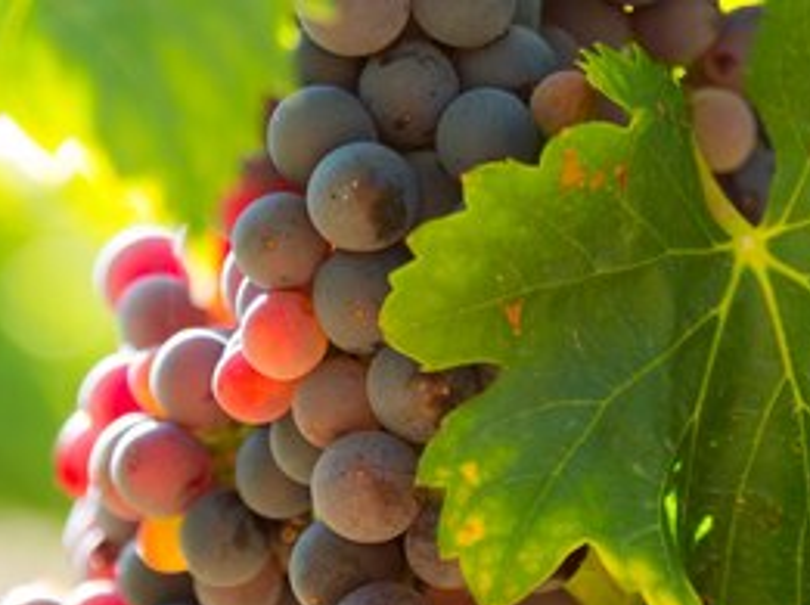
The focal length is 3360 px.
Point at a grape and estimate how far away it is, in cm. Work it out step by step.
Location: (315, 125)
Edges: (271, 156), (358, 100)
Apparent size = √((358 − 271)² + (156 − 100)²) = 103 px
Physical size ≈ 1.5 cm
Depth = focal length × physical size / apparent size = 3360 × 1.5 / 103 = 48.9 cm
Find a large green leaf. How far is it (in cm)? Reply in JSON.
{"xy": [802, 336], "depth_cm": 49.9}
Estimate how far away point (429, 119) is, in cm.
49.7
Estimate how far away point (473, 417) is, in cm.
47.9
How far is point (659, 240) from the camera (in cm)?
49.3
